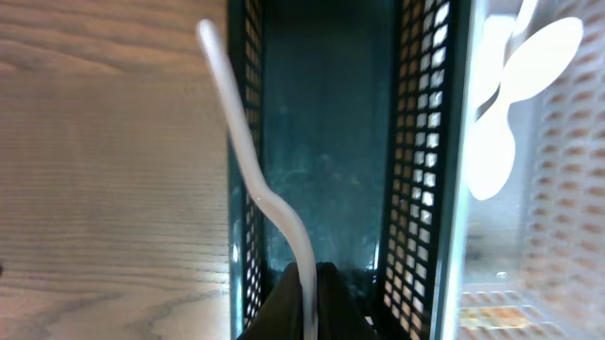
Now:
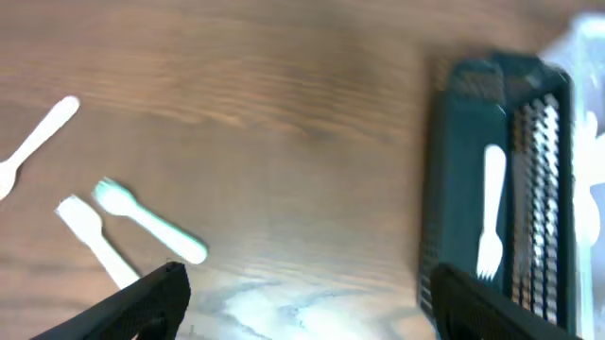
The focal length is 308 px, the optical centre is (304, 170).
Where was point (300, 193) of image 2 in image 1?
[124, 168]
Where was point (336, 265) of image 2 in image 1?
[196, 262]
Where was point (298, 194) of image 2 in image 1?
[121, 169]
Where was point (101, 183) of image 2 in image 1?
out of view
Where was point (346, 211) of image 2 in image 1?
[199, 186]
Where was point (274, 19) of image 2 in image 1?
out of view
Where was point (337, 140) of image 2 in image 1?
[169, 76]
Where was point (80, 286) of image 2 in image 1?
out of view
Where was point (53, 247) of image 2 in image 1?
out of view
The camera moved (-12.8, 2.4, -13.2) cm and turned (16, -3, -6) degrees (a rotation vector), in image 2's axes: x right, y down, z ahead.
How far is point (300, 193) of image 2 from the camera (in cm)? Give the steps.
Match in image 1: (124, 168)
Lens distortion: small
Corrected for the turn = (124, 168) rotated by (-16, 3, 6) degrees = (137, 236)
Parallax in x = 137 - 300 = -163 px
Pixels from centre = 137 - 304 = -167 px
Depth = (focal length × move right - pixels from centre × move ahead) / parallax = (308 × (-12.8) - (-167) × (-13.2)) / (-163) = (-3942.4 - 2204.4) / (-163) = -6146.8 / (-163) = 37.7 cm
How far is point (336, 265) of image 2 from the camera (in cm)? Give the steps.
Match in image 1: (196, 262)
Lens distortion: small
Corrected for the turn = (196, 262) rotated by (-16, 3, 6) degrees = (186, 351)
Parallax in x = 186 - 336 = -150 px
Pixels from centre = 186 - 304 = -118 px
Depth = (focal length × move right - pixels from centre × move ahead) / parallax = (308 × (-12.8) - (-118) × (-13.2)) / (-150) = (-3942.4 - 1557.6) / (-150) = -5500 / (-150) = 36.7 cm
